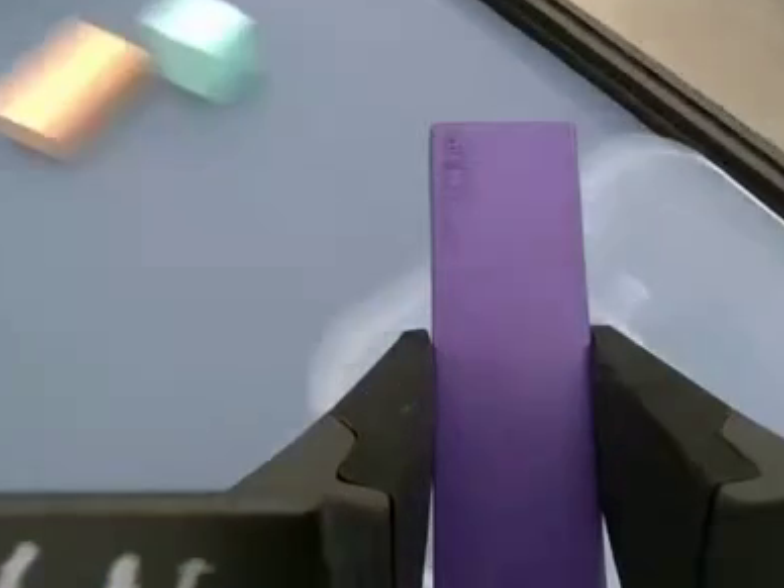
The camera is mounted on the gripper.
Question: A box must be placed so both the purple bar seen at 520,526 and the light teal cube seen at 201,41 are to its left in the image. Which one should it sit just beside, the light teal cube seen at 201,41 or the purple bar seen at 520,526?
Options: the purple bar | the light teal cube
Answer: the purple bar

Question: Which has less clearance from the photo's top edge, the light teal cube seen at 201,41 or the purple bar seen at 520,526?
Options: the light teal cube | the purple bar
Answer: the light teal cube

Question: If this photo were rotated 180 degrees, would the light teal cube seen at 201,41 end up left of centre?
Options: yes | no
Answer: no

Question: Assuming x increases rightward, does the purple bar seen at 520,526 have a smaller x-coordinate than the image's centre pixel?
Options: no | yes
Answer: no

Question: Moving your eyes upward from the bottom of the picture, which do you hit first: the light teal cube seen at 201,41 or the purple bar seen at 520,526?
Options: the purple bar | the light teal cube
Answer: the purple bar

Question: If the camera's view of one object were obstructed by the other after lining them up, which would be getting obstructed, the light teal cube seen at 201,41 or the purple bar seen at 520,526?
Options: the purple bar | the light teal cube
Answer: the light teal cube

